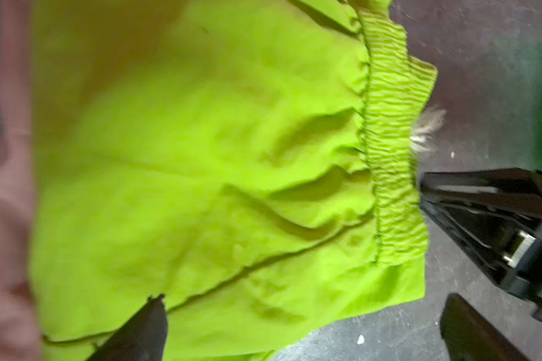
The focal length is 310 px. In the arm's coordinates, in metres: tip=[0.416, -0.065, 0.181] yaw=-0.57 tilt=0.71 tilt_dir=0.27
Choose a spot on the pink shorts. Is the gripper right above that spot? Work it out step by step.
Pink shorts: pixel (9, 159)
Spot straight below the gripper: (221, 243)
Error right in the image ≈ -0.100 m
Error up in the image ≈ 0.044 m
Image right, in the arm's axes = (cos(yaw), sin(yaw)) = (cos(-0.57), sin(-0.57)) = (0.842, -0.540)
Image up, in the arm's axes = (-sin(yaw), cos(yaw)) = (0.540, 0.842)
Move = error right × image right + error up × image up = -0.100 × (0.842, -0.540) + 0.044 × (0.540, 0.842) = (-0.060, 0.091) m
Goal = tip + move = (0.416, -0.065) + (-0.060, 0.091) = (0.356, 0.026) m
Length of the move = √((-0.060)² + 0.091²) = 0.109 m
Lined up (within 0.02 m)? 0.109 ≥ 0.02, so no
